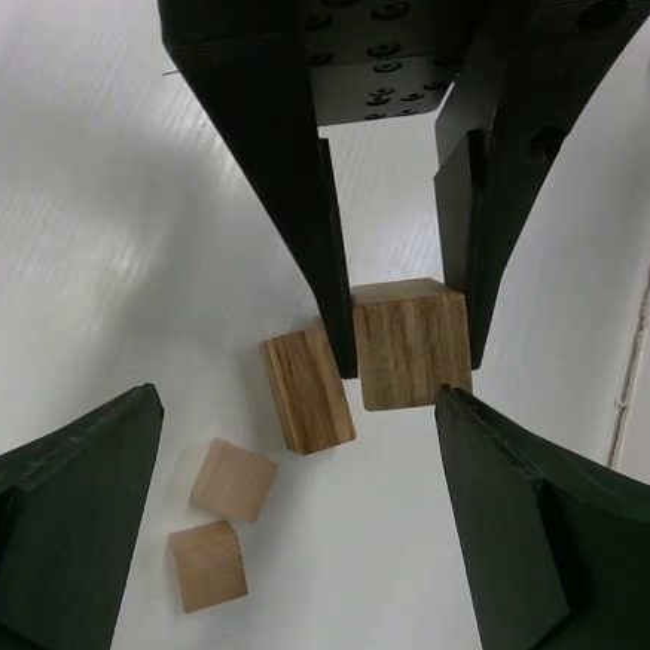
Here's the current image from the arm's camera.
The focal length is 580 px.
Which way — left or right — should the gripper slide to line up with the cube at (235, 478)? left
Can you tell me if the wood block at (411, 323) is right or left of the cube at (235, 478) in this shot? right
Using the cube at (235, 478) as the baseline, is the wood block at (411, 323) closer to the camera or farther from it? closer
Moving the wood block at (411, 323) toward the cube at (235, 478): up or down, as seen in the picture? down
